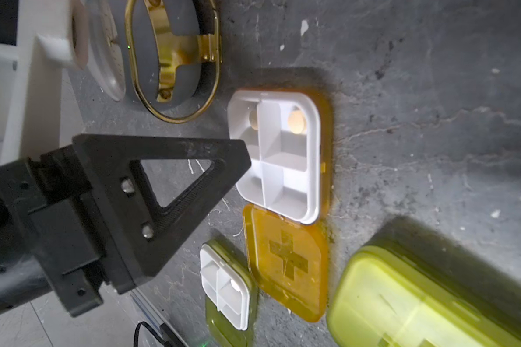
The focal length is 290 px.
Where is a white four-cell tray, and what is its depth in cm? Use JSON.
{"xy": [272, 118], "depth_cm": 15.5}
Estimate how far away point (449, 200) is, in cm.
12.4
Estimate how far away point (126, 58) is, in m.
0.17
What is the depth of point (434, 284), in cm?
12.6
